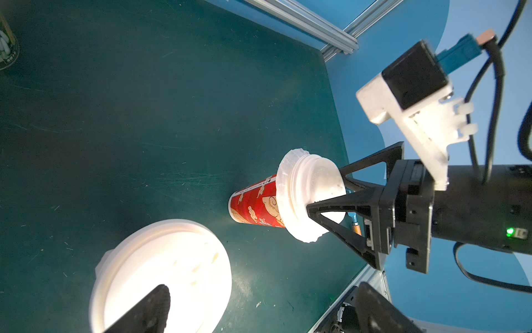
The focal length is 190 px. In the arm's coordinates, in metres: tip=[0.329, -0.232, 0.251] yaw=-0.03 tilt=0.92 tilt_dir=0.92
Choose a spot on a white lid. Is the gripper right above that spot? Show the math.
White lid: at (172, 253)
Spot straight below the gripper: (213, 266)
Offset right in the picture: about -0.030 m
Offset up in the picture: about 0.011 m
Picture right, in the arm's axes = (cos(yaw), sin(yaw)) = (cos(-0.03), sin(-0.03)) = (1.000, -0.030)
Picture up, in the arm's axes = (-sin(yaw), cos(yaw)) = (0.030, 1.000)
Move = offset right * picture right + offset up * picture up = -0.030 * (1.000, -0.030) + 0.011 * (0.030, 1.000) = (-0.030, 0.012) m
New position = tip + move = (0.329, -0.232) + (-0.030, 0.012) = (0.299, -0.220) m
Distance to move = sqrt((-0.030)^2 + 0.012^2) = 0.032 m
Lined up (within 0.02 m)? 0.032 >= 0.02, so no
